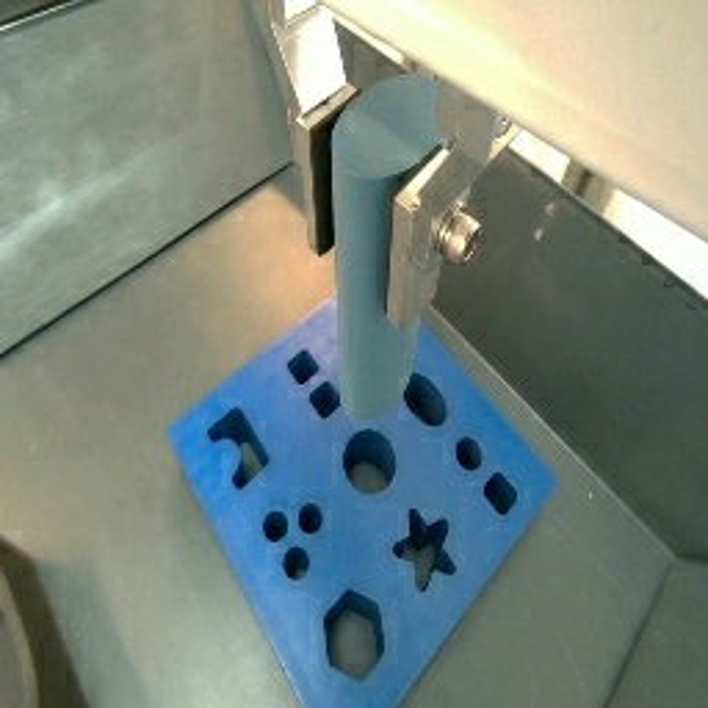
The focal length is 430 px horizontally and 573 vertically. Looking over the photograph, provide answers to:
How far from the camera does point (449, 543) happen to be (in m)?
0.324

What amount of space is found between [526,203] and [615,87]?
0.356 metres

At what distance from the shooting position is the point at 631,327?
0.350 meters

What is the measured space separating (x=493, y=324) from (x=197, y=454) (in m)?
0.299

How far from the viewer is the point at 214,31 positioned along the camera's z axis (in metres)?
0.481

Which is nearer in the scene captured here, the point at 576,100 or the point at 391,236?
the point at 576,100

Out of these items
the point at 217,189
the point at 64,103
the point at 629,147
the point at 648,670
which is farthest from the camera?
the point at 217,189

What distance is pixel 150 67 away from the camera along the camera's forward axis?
1.470 feet

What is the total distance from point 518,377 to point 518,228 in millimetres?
113

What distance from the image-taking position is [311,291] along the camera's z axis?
49.2 centimetres

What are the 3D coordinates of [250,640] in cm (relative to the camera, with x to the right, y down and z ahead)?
(-7.5, 16.8, 33.4)

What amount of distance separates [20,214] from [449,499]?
44.8 cm

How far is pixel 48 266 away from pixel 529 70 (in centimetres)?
50.8

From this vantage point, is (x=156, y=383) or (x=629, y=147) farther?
(x=156, y=383)

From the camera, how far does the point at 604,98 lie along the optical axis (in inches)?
2.40

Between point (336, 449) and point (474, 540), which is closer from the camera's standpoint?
point (474, 540)

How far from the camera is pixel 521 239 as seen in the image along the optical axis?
0.397 metres

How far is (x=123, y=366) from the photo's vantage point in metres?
0.438

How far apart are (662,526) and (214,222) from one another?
0.525 m

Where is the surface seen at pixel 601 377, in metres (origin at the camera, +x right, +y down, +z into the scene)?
(0.226, 0.016, 0.378)

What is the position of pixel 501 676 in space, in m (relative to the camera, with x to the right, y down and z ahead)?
(0.120, 0.187, 0.330)

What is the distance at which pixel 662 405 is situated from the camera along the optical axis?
1.141 ft

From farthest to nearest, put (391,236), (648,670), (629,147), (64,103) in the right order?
1. (64,103)
2. (648,670)
3. (391,236)
4. (629,147)
